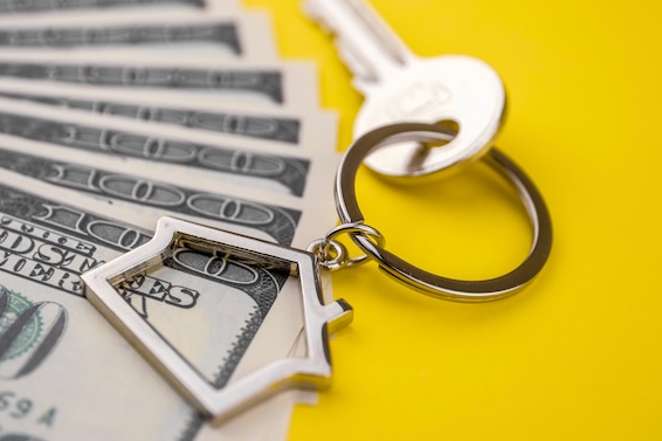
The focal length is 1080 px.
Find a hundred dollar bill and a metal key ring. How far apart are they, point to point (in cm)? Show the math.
Hundred dollar bill: pixel (204, 117), depth ≈ 16.3 cm
Metal key ring: pixel (416, 273), depth ≈ 13.2 cm
Gap across the image ≈ 3.6 cm
Depth gap = 16.3 − 13.2 = 3.1 cm
Straight-line distance = √(gap across the image² + depth gap²) = √(3.6² + 3.1²) = 4.8 cm
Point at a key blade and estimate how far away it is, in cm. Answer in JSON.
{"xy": [354, 28], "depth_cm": 17.1}
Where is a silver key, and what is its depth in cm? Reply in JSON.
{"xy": [407, 83], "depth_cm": 16.1}
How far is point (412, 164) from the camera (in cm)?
14.9
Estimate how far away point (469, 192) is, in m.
0.151
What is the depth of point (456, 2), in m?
0.180
